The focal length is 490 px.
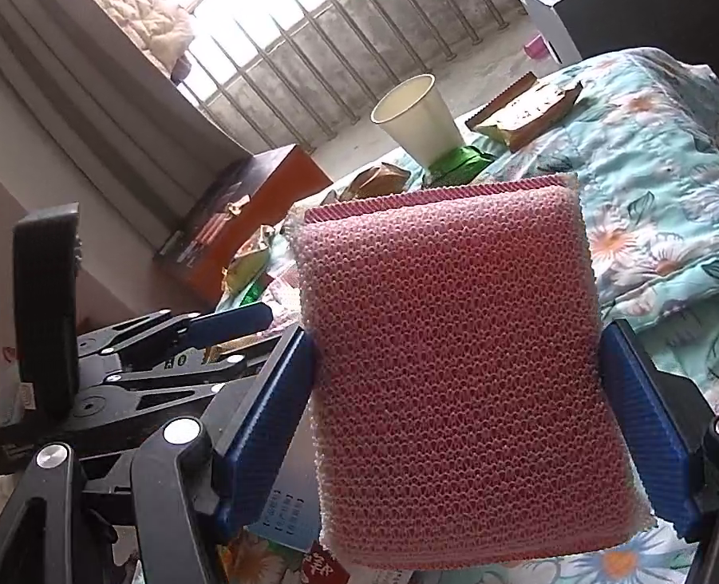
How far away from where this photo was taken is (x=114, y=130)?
139.2 centimetres

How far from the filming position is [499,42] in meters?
1.937

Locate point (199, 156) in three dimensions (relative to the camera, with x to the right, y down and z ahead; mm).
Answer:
(-551, -428, 1549)

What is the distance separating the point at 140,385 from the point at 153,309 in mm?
1405

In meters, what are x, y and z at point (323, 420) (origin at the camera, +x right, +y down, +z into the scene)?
(-0.010, 0.034, 0.126)

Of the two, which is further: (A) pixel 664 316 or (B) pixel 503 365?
(A) pixel 664 316

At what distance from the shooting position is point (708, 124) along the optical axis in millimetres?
415

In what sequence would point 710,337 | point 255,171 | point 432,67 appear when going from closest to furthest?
point 710,337 < point 255,171 < point 432,67

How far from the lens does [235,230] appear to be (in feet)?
3.748

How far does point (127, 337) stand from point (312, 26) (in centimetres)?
229.7

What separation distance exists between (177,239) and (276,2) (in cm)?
136.1

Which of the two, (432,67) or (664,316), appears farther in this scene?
(432,67)

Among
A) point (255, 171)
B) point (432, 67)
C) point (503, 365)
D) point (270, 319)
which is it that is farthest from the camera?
point (432, 67)

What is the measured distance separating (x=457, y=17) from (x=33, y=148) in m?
1.930

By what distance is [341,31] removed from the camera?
7.081ft

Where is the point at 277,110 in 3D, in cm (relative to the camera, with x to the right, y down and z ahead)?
(-46.5, -94.7, 248.6)

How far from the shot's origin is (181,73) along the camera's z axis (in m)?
2.031

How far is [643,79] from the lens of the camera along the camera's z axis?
36.2 cm

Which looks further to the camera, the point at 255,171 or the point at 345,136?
the point at 345,136

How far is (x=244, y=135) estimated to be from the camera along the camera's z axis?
2605 millimetres

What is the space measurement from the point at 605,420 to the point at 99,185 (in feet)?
5.423

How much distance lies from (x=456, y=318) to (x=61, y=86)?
1630 mm

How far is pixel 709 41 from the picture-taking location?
0.825 meters
